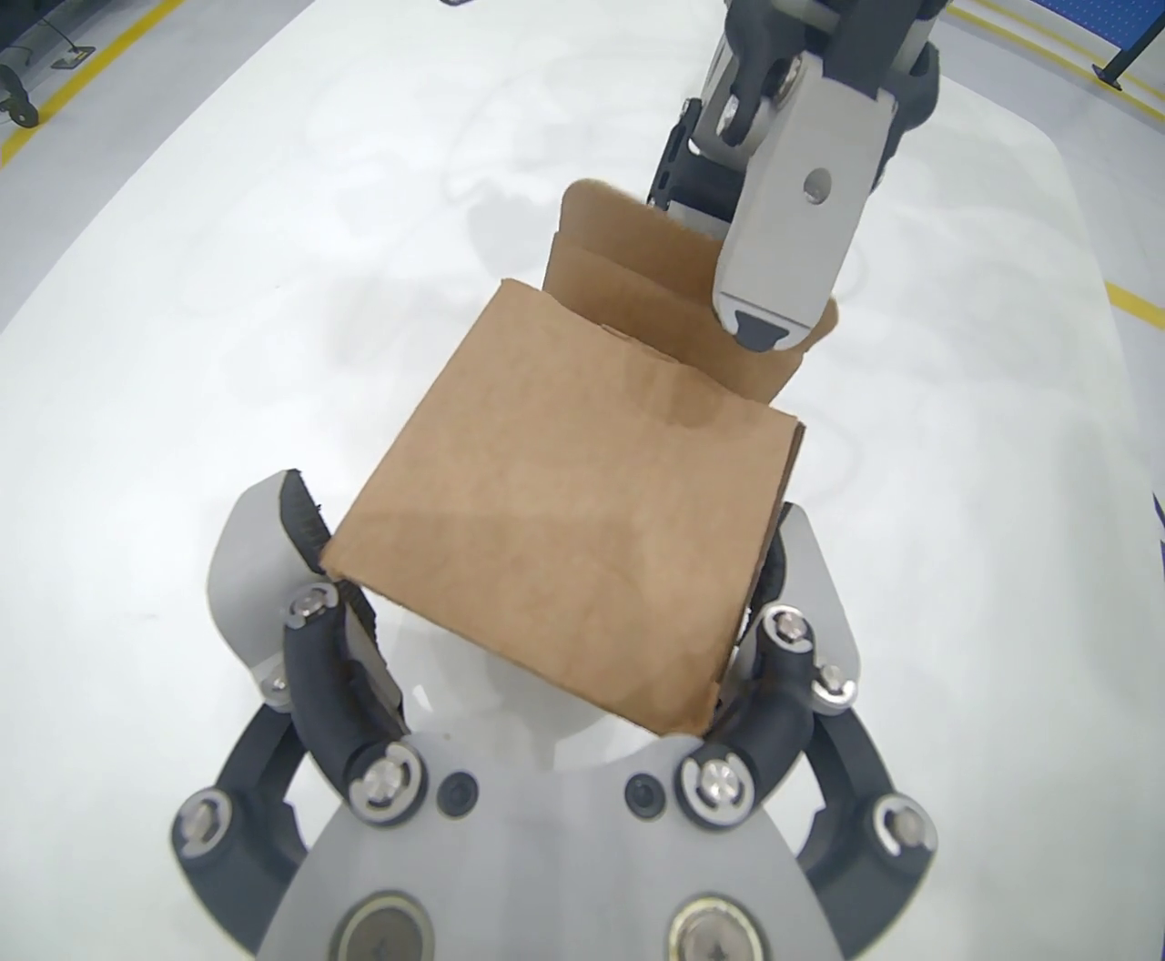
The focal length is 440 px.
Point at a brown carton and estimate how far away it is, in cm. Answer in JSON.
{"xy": [576, 501], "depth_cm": 9.3}
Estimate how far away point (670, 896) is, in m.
0.047
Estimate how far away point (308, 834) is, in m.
0.131
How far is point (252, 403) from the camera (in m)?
0.175
